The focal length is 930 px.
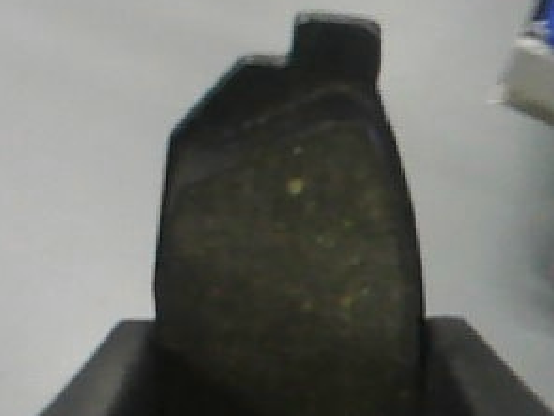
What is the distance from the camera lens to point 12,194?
4.590ft

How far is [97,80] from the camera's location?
61.61 inches

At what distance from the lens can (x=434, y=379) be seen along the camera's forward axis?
110mm

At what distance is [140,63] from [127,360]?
1.52m

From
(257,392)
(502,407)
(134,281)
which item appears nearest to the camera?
(502,407)

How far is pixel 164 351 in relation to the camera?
11.8cm

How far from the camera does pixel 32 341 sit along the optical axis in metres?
1.24

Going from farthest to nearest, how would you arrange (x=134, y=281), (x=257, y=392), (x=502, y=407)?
(x=134, y=281) > (x=257, y=392) > (x=502, y=407)

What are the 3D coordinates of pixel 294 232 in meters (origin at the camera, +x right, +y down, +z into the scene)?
(0.002, 0.003, 0.115)

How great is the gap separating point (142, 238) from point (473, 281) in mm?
478

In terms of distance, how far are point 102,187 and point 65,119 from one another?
16.4 cm

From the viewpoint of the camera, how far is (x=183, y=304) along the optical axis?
11.6cm

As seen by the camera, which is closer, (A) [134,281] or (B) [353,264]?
(B) [353,264]

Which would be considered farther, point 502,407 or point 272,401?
point 272,401

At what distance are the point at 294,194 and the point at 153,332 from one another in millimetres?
25

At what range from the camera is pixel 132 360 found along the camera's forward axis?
112 mm

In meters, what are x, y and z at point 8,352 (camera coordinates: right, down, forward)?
(-0.348, 0.187, 1.227)

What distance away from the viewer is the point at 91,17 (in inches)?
65.64

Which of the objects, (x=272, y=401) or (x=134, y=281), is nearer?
(x=272, y=401)

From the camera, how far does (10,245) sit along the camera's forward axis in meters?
1.34

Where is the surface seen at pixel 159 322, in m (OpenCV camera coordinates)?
(-0.015, 0.015, 0.120)

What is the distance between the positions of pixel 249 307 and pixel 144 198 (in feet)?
4.27
